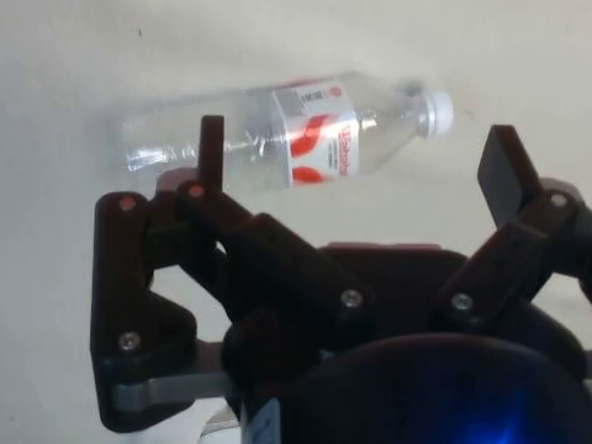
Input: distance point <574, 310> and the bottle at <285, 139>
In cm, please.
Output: 45.3 centimetres
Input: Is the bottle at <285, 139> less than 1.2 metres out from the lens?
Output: Yes
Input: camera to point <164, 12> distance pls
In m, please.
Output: 0.475 metres
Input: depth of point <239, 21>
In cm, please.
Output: 49.0 centimetres
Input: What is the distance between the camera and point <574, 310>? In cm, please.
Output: 80.0 centimetres
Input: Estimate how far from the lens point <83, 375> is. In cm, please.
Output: 71.4 centimetres
